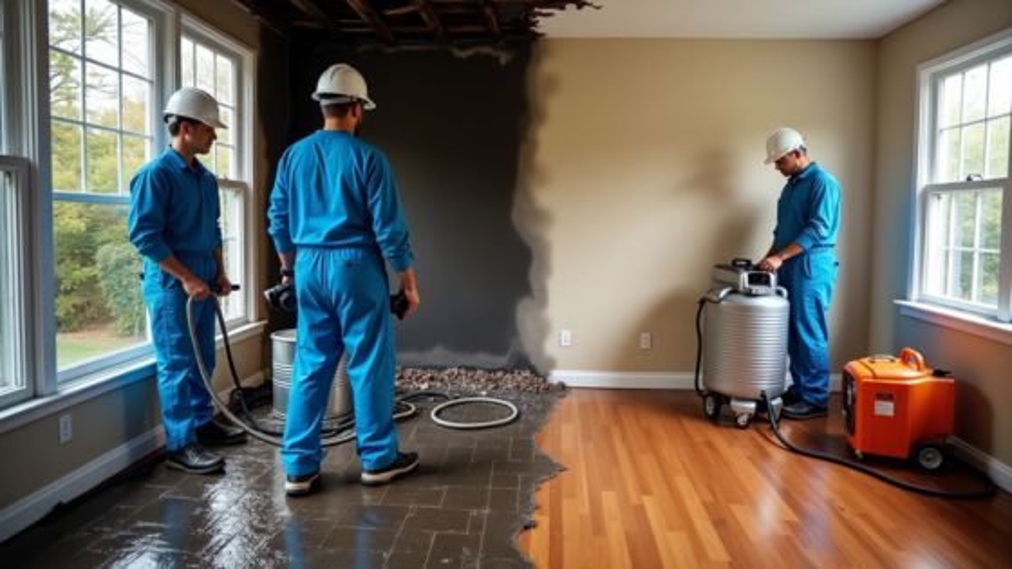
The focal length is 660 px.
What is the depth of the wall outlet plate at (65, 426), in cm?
274.0
